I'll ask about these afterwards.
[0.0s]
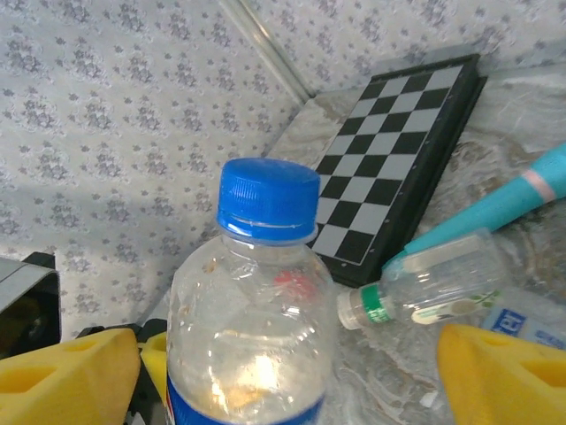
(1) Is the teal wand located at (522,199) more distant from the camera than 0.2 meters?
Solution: Yes.
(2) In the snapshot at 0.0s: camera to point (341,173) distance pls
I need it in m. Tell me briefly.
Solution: 0.494 meters.
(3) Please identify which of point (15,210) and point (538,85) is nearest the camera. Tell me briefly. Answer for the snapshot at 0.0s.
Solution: Point (538,85) is the nearer one.
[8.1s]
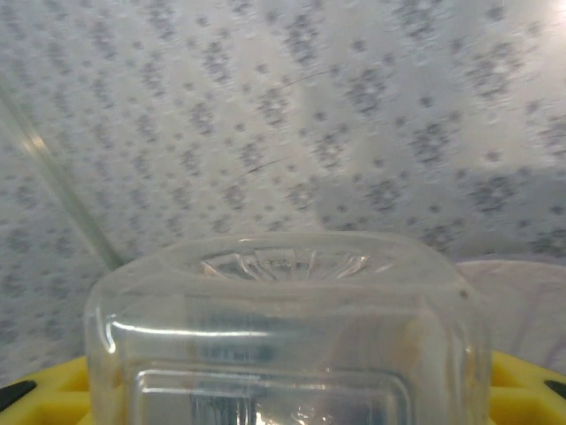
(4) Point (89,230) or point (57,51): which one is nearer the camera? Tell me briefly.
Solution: Point (57,51) is closest.
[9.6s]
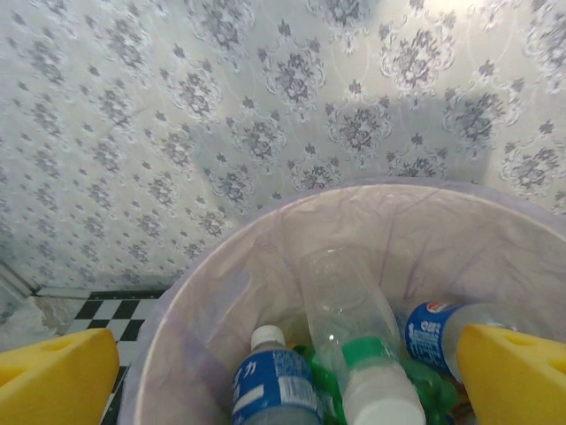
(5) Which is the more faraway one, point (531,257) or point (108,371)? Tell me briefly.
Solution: Farther: point (531,257)
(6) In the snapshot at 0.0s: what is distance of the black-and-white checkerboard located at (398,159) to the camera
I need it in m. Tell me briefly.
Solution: Close to 0.441 meters.
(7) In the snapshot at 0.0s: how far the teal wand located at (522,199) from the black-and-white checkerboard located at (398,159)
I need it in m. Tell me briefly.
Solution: It's about 0.152 meters.
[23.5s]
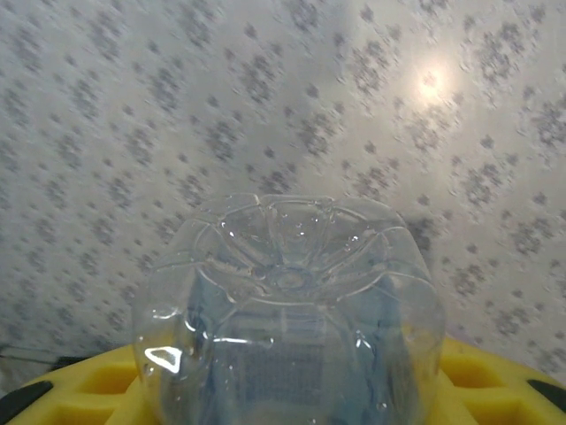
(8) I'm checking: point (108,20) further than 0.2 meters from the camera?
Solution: Yes.
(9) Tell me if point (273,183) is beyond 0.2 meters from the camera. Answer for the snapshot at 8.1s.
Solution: Yes.
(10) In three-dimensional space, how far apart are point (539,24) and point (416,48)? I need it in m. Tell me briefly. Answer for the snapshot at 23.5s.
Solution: Around 0.099 meters, point to point.
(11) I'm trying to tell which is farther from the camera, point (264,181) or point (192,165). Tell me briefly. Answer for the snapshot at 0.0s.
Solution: The more distant is point (192,165).
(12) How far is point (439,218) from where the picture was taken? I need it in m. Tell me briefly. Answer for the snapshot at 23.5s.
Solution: The camera is 0.398 meters from point (439,218).
